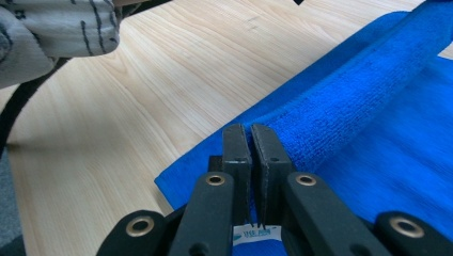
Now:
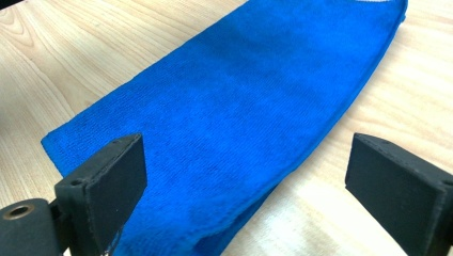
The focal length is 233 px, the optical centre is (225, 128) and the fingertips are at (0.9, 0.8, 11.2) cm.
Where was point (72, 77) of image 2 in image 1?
[171, 113]
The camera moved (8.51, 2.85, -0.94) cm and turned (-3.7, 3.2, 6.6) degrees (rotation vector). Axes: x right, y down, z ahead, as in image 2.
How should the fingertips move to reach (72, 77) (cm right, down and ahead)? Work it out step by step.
Same point in image 1: (171, 113)
Lens distortion: small
Corrected for the turn = (171, 113) rotated by (3.7, -3.2, -6.6) degrees = (155, 105)
Parallax in x = 155 − 72 = 83 px
Pixels from centre = 155 − 225 = -70 px
Depth = (focal length × move right − pixels from centre × move ahead) ÷ parallax = (233 × 8.51 − (-70) × (-0.94)) ÷ 83 = (1982.83 − 65.8) ÷ 83 = 1917.03 ÷ 83 = 23.1 cm
Right of the camera ≈ -15.4 cm
Down from the camera ≈ -5.1 cm
From the fingertips = (right, down, depth) − fingertips = (-15.4, -5.1, 23.1) − (0.9, 0.8, 11.2) = (-16.3, -5.9, 11.9) cm
Would closing now pinch that exact spot? no
